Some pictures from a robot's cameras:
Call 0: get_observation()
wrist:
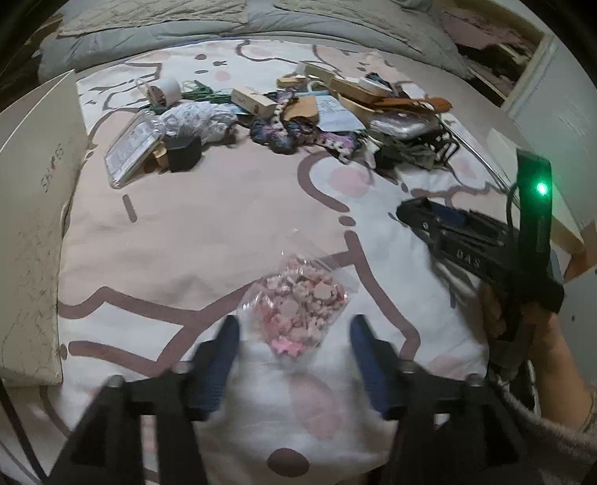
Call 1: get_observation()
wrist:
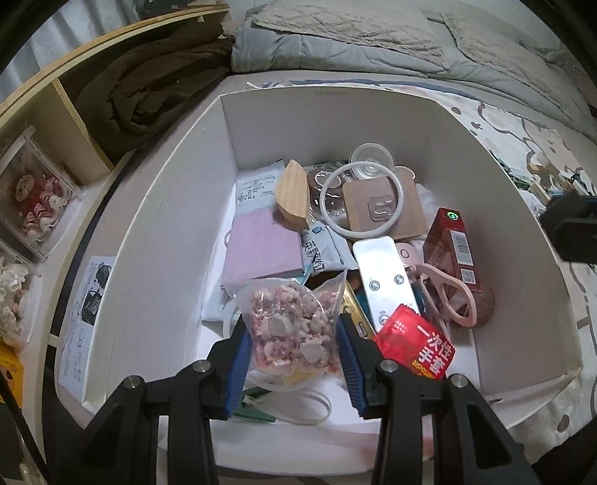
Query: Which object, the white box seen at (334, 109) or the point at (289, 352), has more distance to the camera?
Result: white box seen at (334, 109)
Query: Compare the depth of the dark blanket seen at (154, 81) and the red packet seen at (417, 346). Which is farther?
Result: dark blanket
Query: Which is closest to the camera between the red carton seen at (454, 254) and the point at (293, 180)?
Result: red carton seen at (454, 254)
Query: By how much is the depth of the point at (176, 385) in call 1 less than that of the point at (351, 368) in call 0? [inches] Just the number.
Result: 2.8
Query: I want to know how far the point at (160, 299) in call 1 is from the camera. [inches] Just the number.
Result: 5.4
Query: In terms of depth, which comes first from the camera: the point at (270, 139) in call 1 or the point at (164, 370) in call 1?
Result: point at (164, 370) in call 1
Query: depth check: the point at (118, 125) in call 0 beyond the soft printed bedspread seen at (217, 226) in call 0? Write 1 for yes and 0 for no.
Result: 1
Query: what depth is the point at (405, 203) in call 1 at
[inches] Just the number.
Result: 8.3
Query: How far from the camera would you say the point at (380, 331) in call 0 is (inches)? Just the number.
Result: 5.8
